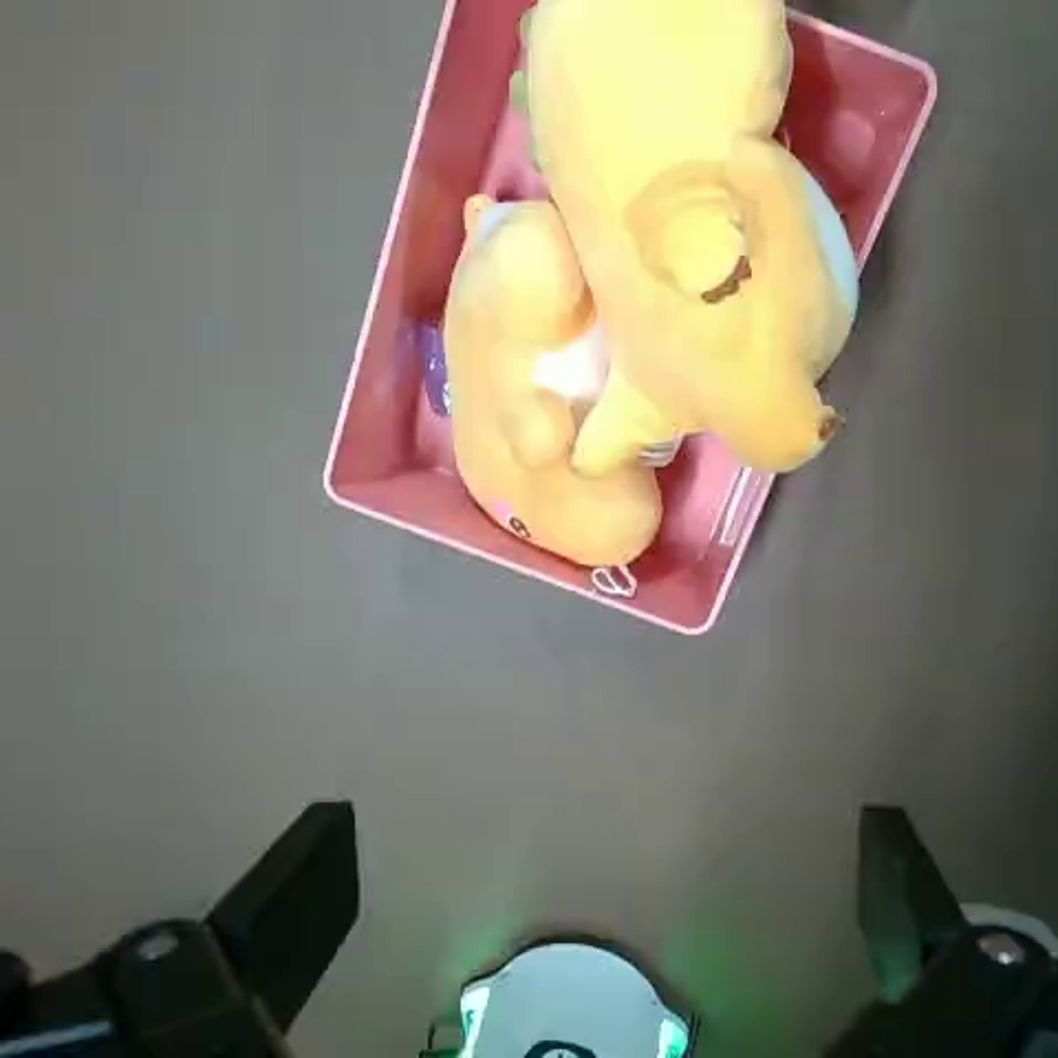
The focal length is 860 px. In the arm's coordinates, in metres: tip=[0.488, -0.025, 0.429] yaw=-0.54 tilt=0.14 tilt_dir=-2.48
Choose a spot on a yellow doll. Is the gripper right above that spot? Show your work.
Yellow doll: pixel (519, 320)
Going straight down, the gripper lands at: (689, 455)
Offset right in the picture ≈ -0.080 m
Offset up in the picture ≈ 0.087 m
Picture right, in the arm's axes = (cos(yaw), sin(yaw)) = (cos(-0.54), sin(-0.54)) = (0.858, -0.514)
Picture up, in the arm's axes = (-sin(yaw), cos(yaw)) = (0.514, 0.858)
Move = offset right × picture right + offset up × picture up = -0.080 × (0.858, -0.514) + 0.087 × (0.514, 0.858) = (-0.024, 0.116) m
New position = tip + move = (0.488, -0.025) + (-0.024, 0.116) = (0.464, 0.091) m
Distance to move = √((-0.024)² + 0.116²) = 0.118 m
Lined up (within 0.02 m)? 0.118 ≥ 0.02, so no
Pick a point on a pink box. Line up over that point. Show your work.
Pink box: pixel (862, 98)
Going straight down, the gripper lands at: (689, 455)
Offset right in the picture ≈ 0.095 m
Offset up in the picture ≈ 0.204 m
Picture right, in the arm's axes = (cos(yaw), sin(yaw)) = (cos(-0.54), sin(-0.54)) = (0.858, -0.514)
Picture up, in the arm's axes = (-sin(yaw), cos(yaw)) = (0.514, 0.858)
Move = offset right × picture right + offset up × picture up = 0.095 × (0.858, -0.514) + 0.204 × (0.514, 0.858) = (0.186, 0.126) m
New position = tip + move = (0.488, -0.025) + (0.186, 0.126) = (0.674, 0.101) m
Distance to move = √(0.186² + 0.126²) = 0.225 m
Lined up before moving (within 0.02 m)? 0.225 ≥ 0.02, so no
